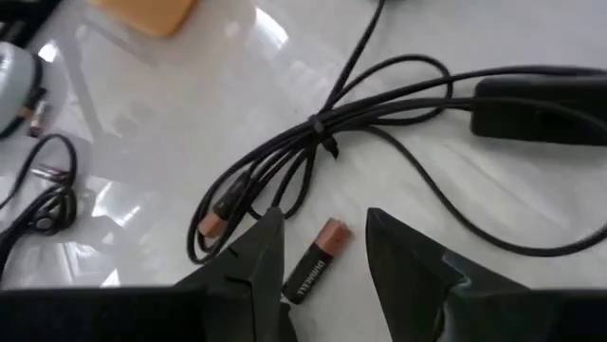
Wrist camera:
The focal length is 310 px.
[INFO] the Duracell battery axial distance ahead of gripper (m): 0.04
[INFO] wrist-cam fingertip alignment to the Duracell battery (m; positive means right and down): 0.00, 0.05
